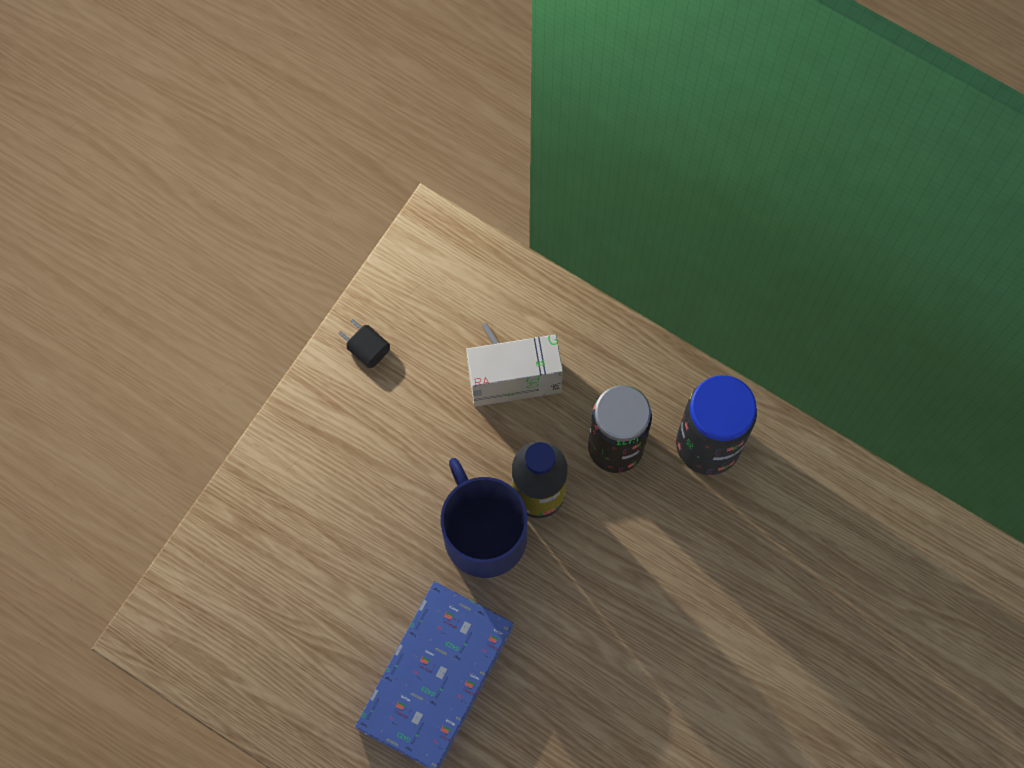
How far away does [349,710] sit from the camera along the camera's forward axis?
6.008ft

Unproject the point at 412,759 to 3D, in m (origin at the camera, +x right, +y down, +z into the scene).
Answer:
(-0.103, 0.387, 1.814)

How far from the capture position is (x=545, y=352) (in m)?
1.856

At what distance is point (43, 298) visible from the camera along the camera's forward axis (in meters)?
2.916

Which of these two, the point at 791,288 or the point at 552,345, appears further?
the point at 791,288

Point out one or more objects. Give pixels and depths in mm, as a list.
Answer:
- jar (619,429): 1766 mm
- box (515,370): 1851 mm

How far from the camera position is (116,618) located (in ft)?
6.102

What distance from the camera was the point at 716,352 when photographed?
107.14 inches

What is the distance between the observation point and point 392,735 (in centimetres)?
178.5

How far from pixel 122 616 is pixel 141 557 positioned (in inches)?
37.30

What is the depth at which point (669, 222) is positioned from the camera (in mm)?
2378

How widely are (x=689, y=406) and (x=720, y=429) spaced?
0.044m

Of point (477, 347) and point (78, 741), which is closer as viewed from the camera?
point (477, 347)

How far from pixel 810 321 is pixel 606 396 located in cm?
69.8

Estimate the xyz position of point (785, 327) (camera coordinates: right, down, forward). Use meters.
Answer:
(0.383, -0.079, 2.464)

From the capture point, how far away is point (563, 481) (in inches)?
70.31

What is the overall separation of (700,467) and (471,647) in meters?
0.309

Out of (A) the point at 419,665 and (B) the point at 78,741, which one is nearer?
(A) the point at 419,665
